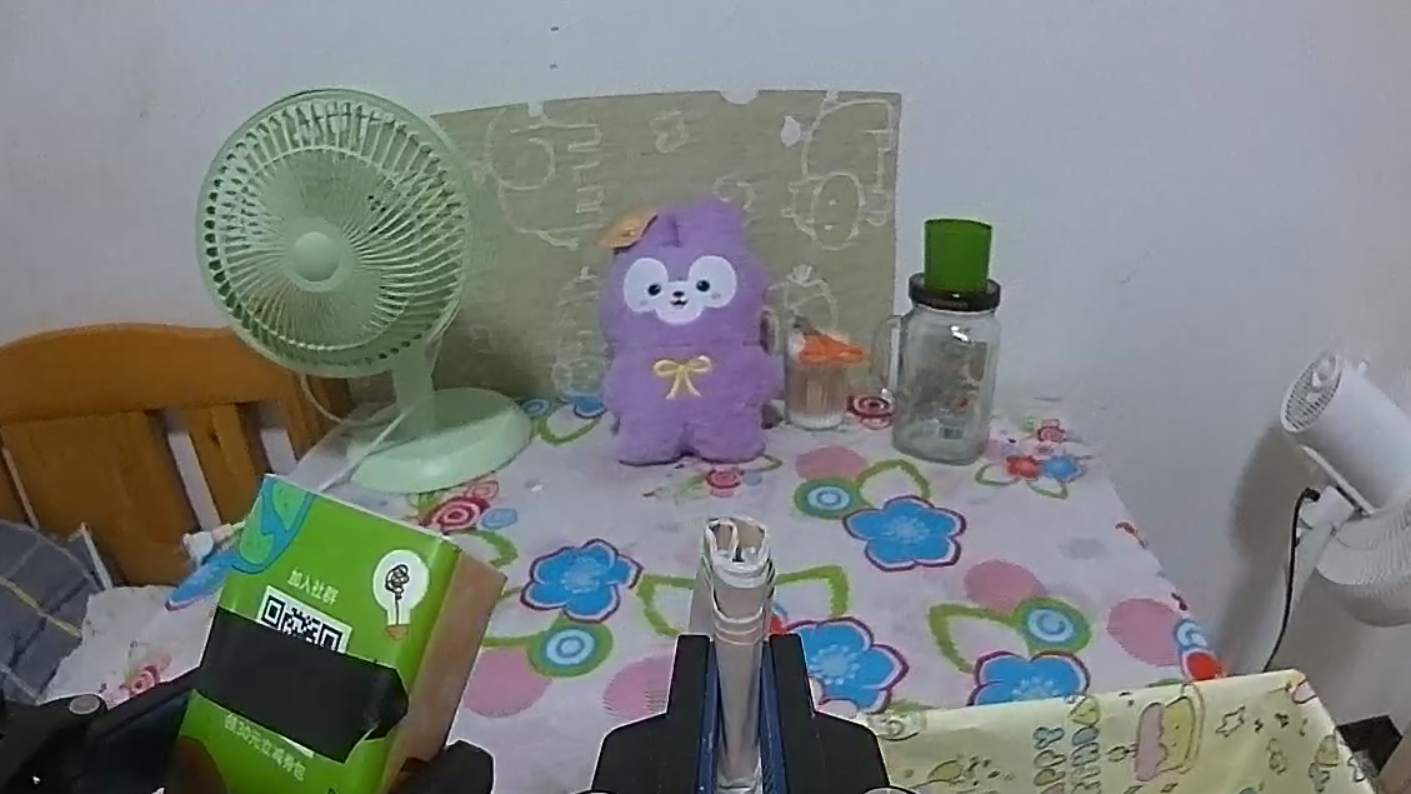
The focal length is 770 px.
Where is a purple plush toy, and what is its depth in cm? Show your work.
Pixel: (686, 383)
Edges: (606, 333), (760, 328)
Size in the image = √((760 − 606)² + (333 − 328)²) = 154 px
Real size ≈ 12.6 cm
Distance from the camera = focal length × real size / size in the image = 770 × 12.6 / 154 = 63.0 cm
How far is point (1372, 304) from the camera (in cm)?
64.1
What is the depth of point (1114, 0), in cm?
54.0
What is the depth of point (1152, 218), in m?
0.634
